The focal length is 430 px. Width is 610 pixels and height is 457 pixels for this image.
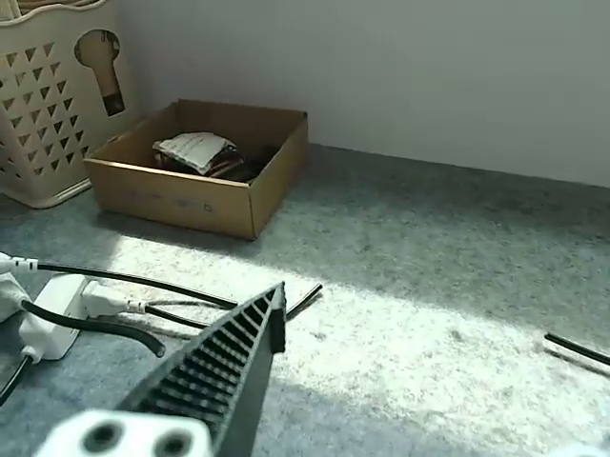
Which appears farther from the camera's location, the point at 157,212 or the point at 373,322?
the point at 157,212

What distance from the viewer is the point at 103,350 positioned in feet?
0.85

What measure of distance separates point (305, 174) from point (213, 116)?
122mm

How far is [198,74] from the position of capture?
1.616ft

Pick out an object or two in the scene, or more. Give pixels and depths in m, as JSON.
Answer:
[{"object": "beige basket", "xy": [48, 95], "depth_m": 0.365}, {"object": "open cardboard box", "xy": [201, 167], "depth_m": 0.394}]

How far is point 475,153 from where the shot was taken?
16.98 inches

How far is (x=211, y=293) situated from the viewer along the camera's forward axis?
0.972ft

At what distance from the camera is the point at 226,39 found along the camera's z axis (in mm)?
457

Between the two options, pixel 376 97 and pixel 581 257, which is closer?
pixel 581 257

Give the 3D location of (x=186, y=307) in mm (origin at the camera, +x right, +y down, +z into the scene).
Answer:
(-78, 53, 286)

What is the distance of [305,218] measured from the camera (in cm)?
36.7

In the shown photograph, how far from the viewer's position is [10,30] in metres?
0.32

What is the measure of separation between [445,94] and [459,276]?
19.4 cm

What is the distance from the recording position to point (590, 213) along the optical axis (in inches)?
14.49

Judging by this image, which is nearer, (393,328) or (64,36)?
(393,328)

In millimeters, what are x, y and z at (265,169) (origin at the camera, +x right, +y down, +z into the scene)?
(-30, -46, 337)

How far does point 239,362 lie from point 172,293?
216 millimetres

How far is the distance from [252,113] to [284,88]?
0.161 ft
